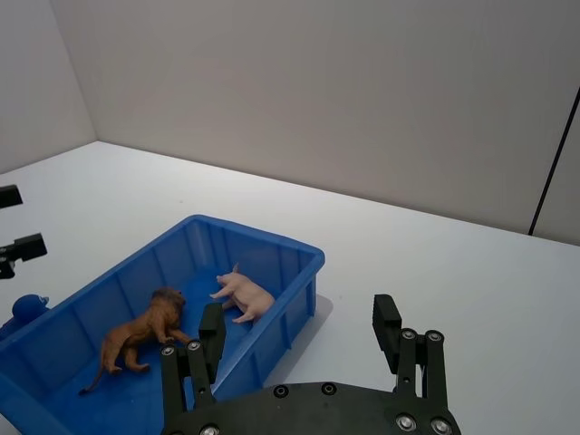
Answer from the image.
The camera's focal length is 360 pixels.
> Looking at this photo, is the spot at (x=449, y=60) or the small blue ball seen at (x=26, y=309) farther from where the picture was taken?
The spot at (x=449, y=60)
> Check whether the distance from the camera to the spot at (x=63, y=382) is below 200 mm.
No
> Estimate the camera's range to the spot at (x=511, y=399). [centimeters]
28.6 cm
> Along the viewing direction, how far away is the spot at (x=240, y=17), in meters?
0.537 m
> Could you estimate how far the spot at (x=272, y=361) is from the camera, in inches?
12.4 in
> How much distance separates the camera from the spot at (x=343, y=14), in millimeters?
459 mm
